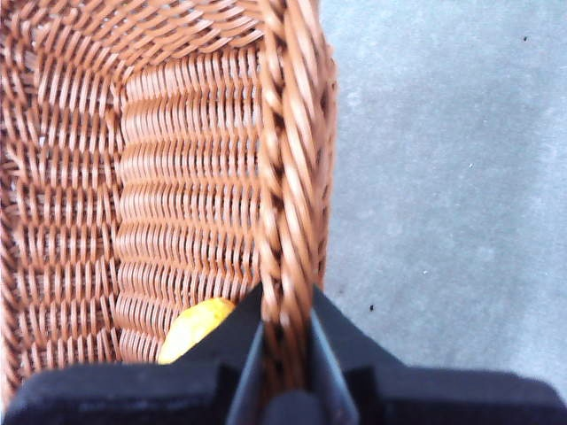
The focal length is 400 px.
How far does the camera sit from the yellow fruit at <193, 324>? 6.7 in
